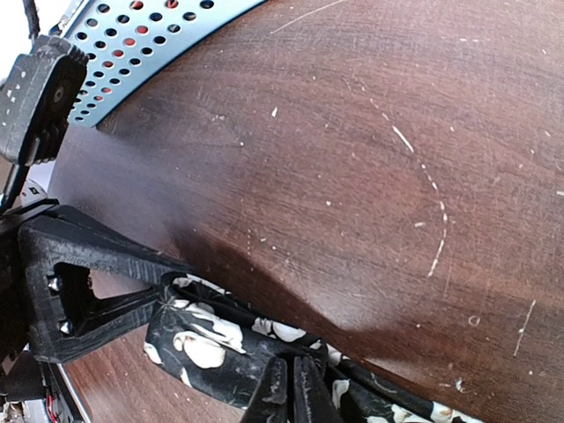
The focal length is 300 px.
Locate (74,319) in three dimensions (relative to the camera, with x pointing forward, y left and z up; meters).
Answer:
(0.104, 0.094, -0.049)

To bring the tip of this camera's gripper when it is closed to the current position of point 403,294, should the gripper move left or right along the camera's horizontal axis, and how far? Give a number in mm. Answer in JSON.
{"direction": "right", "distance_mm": 37}

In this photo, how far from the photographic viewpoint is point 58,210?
0.114m

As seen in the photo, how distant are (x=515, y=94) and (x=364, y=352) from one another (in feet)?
0.347

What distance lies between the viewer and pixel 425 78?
0.098 metres

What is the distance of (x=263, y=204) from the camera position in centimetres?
12.6

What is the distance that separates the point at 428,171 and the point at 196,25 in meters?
0.165

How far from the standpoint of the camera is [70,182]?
0.271 meters

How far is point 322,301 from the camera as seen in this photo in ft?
0.342

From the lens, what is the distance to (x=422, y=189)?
0.093 metres

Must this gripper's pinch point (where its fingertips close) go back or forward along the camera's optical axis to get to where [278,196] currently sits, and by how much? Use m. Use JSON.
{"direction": "forward", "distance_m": 0.031}

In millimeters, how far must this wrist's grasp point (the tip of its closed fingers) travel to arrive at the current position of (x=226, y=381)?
23

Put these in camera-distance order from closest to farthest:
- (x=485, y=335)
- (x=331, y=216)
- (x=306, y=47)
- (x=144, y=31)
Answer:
(x=485, y=335), (x=331, y=216), (x=306, y=47), (x=144, y=31)

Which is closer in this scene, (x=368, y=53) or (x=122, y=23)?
(x=368, y=53)

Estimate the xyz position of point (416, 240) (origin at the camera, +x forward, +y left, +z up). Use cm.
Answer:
(9.1, -4.3, -1.0)

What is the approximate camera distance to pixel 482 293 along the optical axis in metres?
0.077

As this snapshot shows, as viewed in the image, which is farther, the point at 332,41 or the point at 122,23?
the point at 122,23

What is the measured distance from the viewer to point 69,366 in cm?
21.7

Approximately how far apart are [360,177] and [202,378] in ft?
0.310

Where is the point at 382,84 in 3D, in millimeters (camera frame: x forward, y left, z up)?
(107, -38, 49)

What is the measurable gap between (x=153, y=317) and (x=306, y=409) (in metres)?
0.073

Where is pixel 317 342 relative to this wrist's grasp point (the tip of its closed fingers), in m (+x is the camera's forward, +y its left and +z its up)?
(0.004, -0.009, 0.009)

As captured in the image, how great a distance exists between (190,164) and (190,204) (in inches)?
0.89

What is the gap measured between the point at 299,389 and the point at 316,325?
0.033 metres

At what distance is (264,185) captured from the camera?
12.7 cm

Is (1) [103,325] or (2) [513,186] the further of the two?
(1) [103,325]

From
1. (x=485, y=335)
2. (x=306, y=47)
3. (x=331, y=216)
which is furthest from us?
(x=306, y=47)
